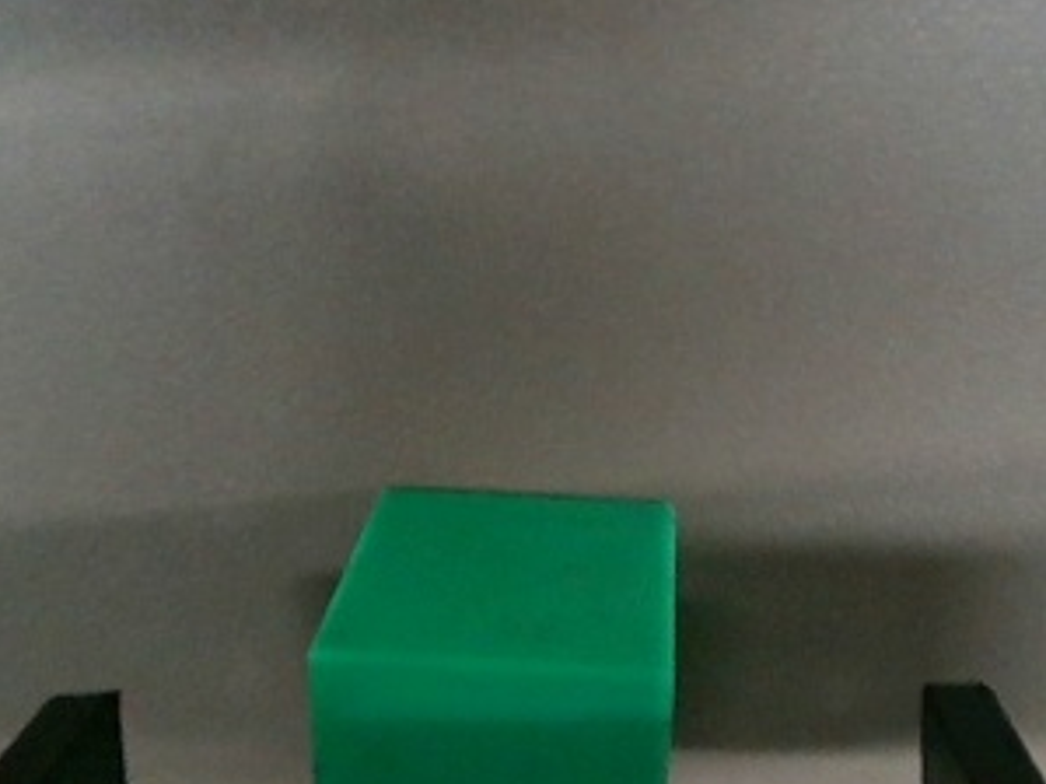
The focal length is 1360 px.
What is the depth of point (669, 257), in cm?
15.3
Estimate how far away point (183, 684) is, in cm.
17.2
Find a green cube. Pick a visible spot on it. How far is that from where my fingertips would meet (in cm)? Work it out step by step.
Where the fingertips would meet: at (524, 712), depth ≈ 16.4 cm
Green cube: at (502, 635), depth ≈ 13.4 cm
Forward = object depth − fingertip depth = 13.4 − 16.4 = -3.0 cm
Right of the fingertips ≈ 0.0 cm
Down from the fingertips ≈ -1.9 cm
Distance = √(forward² + right² + down²) = √((-3.0)² + 0.0² + (-1.9)²) = 3.6 cm
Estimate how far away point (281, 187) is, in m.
0.152
